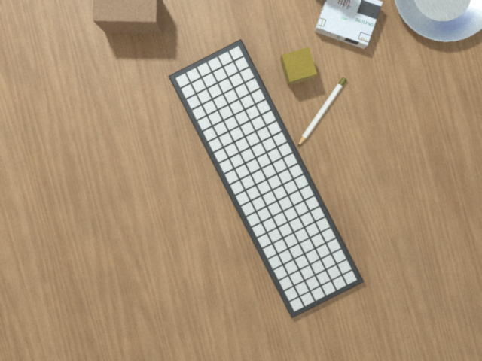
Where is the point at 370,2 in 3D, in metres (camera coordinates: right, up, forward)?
(0.201, 0.277, 0.908)

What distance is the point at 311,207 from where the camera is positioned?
92.5 centimetres

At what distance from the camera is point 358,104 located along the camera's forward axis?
0.939 m

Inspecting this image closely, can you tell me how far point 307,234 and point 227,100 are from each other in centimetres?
24.8

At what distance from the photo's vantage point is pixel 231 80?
0.921m

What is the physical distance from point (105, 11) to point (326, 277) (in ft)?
1.736

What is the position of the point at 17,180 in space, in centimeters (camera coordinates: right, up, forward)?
(-36.0, -0.1, 94.1)

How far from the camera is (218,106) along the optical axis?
92.2cm

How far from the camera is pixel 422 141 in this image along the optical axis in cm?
94.0

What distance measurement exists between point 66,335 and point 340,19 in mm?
667

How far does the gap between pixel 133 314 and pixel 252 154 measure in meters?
0.323

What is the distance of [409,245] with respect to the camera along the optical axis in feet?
3.094

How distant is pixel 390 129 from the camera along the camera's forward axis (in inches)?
36.99

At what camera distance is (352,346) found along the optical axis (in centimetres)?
94.6
